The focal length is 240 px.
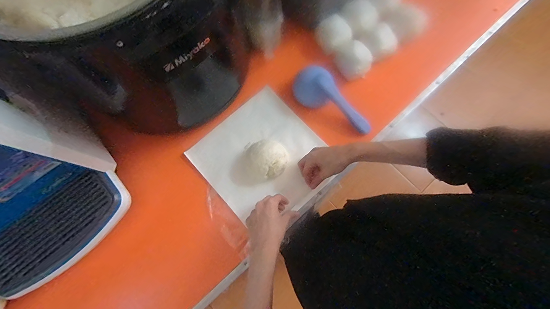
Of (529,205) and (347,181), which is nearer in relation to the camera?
(529,205)

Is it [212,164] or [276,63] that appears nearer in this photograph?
[212,164]

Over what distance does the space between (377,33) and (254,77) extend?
0.30 metres

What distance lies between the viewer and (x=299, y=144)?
55.0cm

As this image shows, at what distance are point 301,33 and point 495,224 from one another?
0.52 meters

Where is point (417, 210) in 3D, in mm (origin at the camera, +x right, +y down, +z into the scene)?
(259, 103, 438)

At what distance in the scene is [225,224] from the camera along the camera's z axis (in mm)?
516

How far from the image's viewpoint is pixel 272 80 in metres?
0.61

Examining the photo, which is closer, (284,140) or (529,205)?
(529,205)

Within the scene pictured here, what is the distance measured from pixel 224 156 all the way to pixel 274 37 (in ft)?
0.99

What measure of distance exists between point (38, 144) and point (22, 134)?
0.02 m

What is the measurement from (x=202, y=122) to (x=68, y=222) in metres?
0.31

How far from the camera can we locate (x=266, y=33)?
1.833 feet

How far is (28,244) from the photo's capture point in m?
0.43

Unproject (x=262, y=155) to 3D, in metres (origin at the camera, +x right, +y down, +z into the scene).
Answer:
(-0.025, 0.001, 0.498)

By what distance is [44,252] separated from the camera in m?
0.44

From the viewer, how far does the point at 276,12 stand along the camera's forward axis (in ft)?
1.77

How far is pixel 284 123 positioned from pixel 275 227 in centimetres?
24.9

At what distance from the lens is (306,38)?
0.58 meters

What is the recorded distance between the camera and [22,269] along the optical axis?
0.43 metres

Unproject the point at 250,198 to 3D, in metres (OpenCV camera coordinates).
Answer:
(-0.053, 0.095, 0.524)
